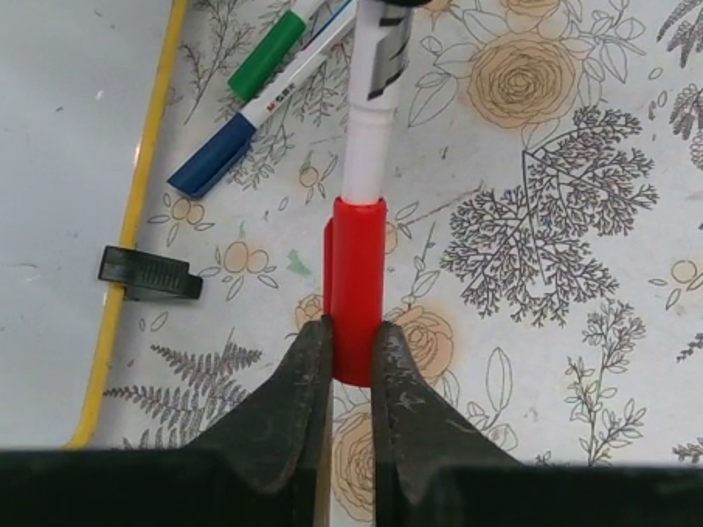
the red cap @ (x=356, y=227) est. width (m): 0.013
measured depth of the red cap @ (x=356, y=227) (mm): 133
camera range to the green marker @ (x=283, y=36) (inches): 10.9
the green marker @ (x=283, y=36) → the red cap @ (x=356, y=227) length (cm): 17.2
